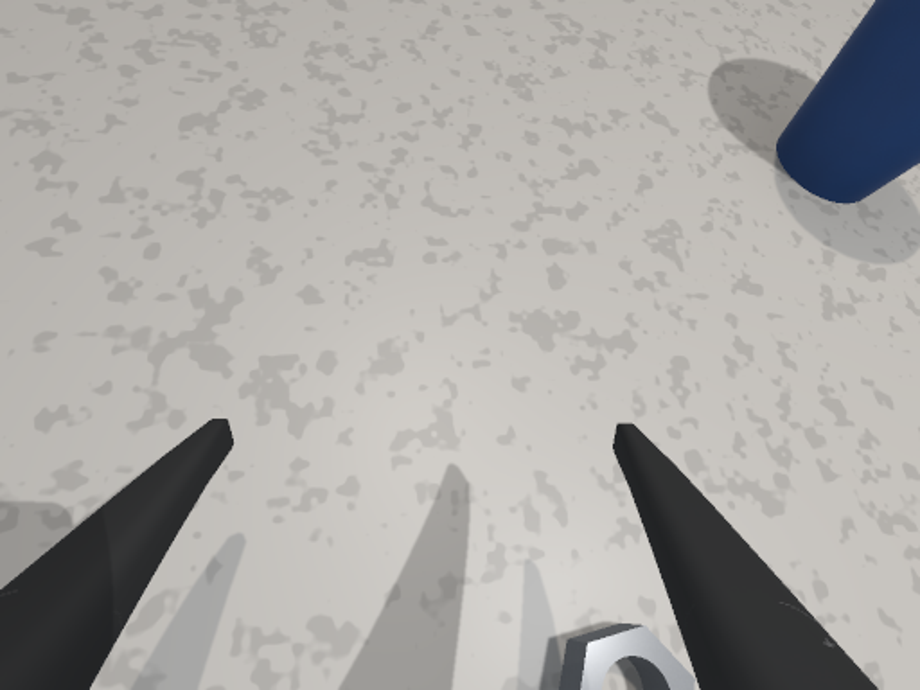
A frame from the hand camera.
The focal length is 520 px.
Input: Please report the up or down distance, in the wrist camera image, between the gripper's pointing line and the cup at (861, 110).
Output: 55 mm up
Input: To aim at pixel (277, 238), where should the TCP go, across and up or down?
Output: 66 mm left, 12 mm up
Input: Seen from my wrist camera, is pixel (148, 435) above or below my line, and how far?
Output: 31 mm down
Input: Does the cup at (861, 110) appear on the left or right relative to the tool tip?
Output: Right
